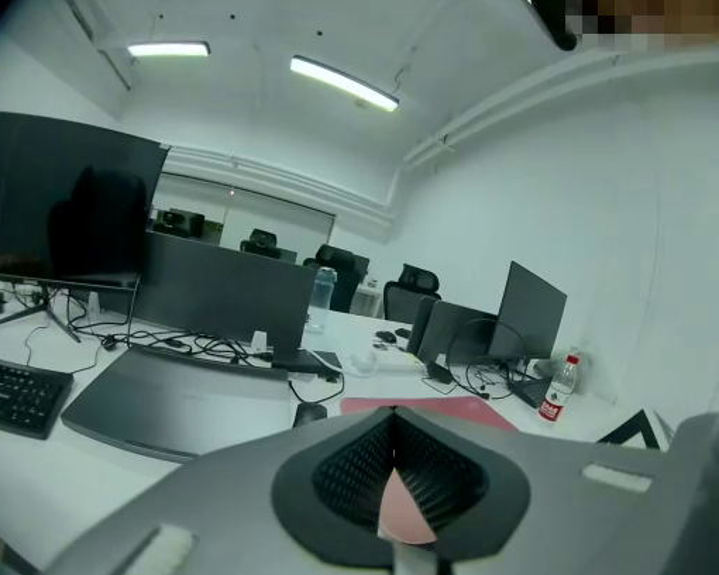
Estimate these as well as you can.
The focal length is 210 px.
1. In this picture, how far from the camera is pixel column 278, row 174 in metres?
2.82
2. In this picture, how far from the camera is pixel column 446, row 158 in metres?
2.70
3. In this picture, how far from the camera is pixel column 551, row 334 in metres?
0.80
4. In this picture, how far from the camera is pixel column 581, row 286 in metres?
0.89
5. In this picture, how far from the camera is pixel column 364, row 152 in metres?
3.27
